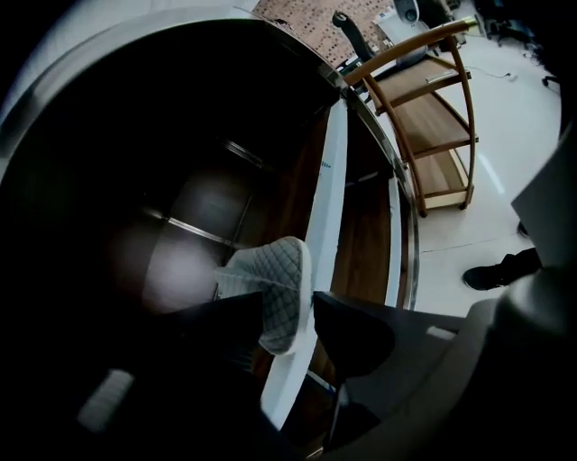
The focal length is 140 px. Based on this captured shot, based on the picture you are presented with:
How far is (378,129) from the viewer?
0.277m

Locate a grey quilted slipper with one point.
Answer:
(275, 271)

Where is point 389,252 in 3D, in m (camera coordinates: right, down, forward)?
(0.266, 0.063, 0.310)

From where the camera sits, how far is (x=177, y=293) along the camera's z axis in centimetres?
34.7

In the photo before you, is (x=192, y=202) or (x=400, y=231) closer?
(x=400, y=231)

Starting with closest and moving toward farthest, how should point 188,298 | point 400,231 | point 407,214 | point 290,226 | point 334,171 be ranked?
point 334,171
point 290,226
point 400,231
point 188,298
point 407,214

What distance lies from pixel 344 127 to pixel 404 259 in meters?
0.586

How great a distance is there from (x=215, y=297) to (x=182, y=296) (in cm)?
11.1

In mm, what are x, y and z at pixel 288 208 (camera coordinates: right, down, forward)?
(-2, -34, 224)

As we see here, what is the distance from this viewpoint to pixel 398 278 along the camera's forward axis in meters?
0.271

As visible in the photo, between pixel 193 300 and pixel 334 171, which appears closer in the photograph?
pixel 334 171

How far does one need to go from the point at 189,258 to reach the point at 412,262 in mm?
851

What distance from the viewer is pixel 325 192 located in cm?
15.4

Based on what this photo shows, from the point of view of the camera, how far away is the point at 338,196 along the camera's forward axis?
152 mm

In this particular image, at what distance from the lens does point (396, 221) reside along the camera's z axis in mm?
323

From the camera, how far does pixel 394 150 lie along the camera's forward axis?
12.50 inches

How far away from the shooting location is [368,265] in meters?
0.349

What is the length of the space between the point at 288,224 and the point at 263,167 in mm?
449
